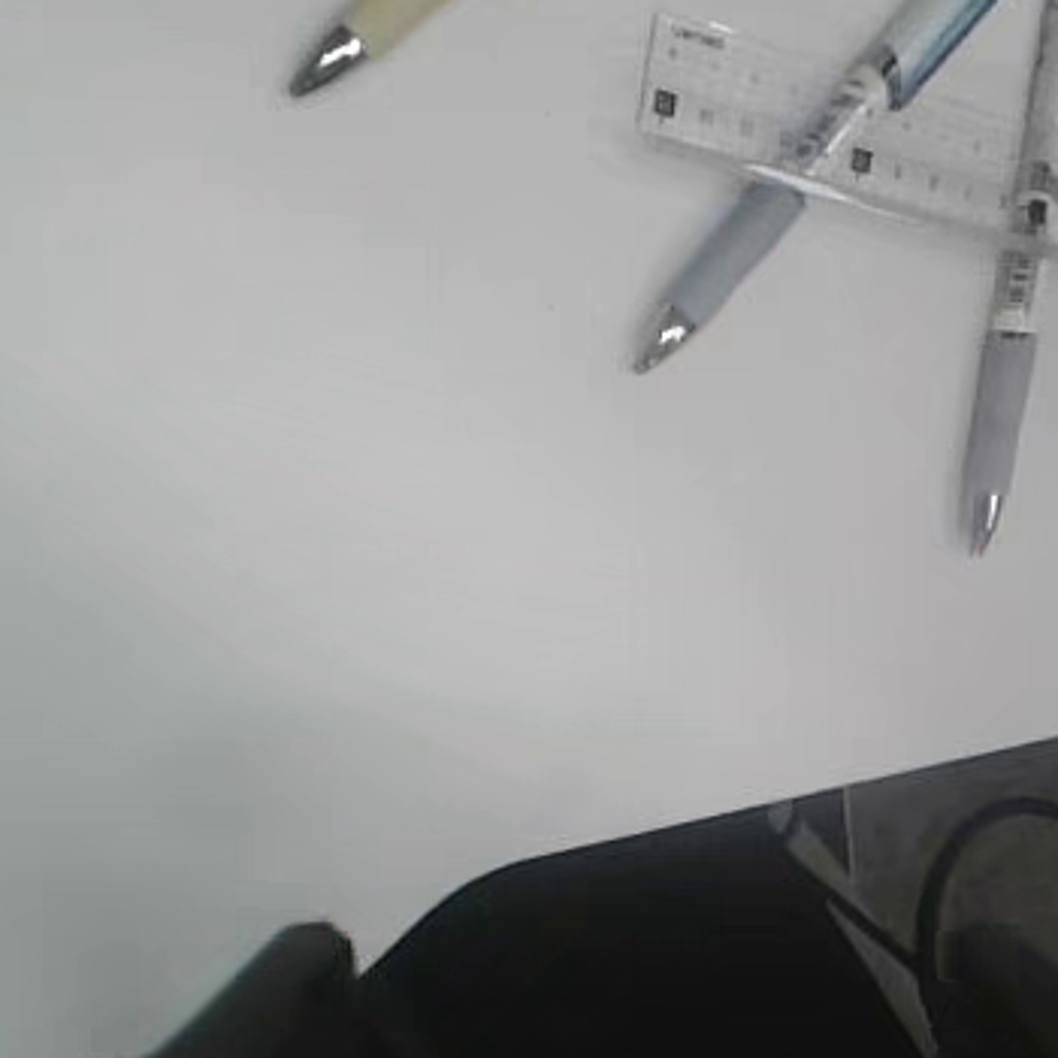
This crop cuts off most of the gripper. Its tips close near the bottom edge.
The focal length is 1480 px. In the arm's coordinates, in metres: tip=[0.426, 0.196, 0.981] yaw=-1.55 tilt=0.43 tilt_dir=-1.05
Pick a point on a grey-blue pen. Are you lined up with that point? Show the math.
Grey-blue pen: pixel (935, 10)
Where the gripper would land: (261, 630)
Offset right in the image ≈ 0.159 m
Offset up in the image ≈ 0.140 m
Image right, in the arm's axes = (cos(yaw), sin(yaw)) = (cos(-1.55), sin(-1.55)) = (0.021, -1.000)
Image up, in the arm's axes = (-sin(yaw), cos(yaw)) = (1.000, 0.021)
Move = offset right · image right + offset up · image up = 0.159 · (0.021, -1.000) + 0.140 · (1.000, 0.021) = (0.143, -0.156) m
Target = tip + move = (0.426, 0.196) + (0.143, -0.156) = (0.569, 0.040) m
Distance to move = √(0.143² + (-0.156)²) = 0.212 m
Lined up (within 0.02 m)? 0.212 ≥ 0.02, so no
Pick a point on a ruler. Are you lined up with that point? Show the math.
Ruler: pixel (726, 98)
Where the gripper would land: (261, 630)
Offset right in the image ≈ 0.106 m
Offset up in the image ≈ 0.118 m
Image right, in the arm's axes = (cos(yaw), sin(yaw)) = (cos(-1.55), sin(-1.55)) = (0.021, -1.000)
Image up, in the arm's axes = (-sin(yaw), cos(yaw)) = (1.000, 0.021)
Move = offset right · image right + offset up · image up = 0.106 · (0.021, -1.000) + 0.118 · (1.000, 0.021) = (0.120, -0.104) m
Target = tip + move = (0.426, 0.196) + (0.120, -0.104) = (0.546, 0.092) m
Distance to move = √(0.120² + (-0.104)²) = 0.159 m
Lined up (within 0.02 m)? 0.159 ≥ 0.02, so no
